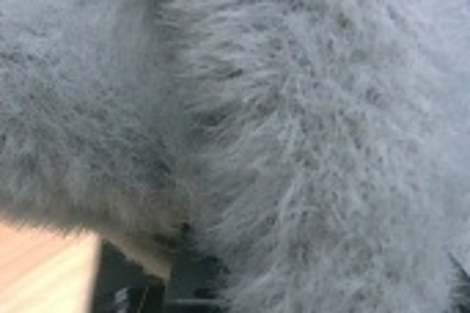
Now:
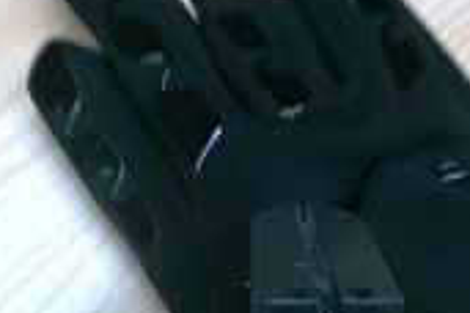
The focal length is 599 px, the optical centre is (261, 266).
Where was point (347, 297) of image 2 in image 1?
moved
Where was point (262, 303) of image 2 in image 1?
on the gripper
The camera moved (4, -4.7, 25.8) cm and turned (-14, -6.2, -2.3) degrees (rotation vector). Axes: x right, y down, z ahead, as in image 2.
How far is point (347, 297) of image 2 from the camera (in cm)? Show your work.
Match in image 1: it moved, so can't triangulate
Estimated depth ≈ 8.2 cm
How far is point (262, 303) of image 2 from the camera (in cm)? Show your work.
Match in image 1: it moves with the camera, so can't triangulate
Estimated depth ≈ 8.2 cm
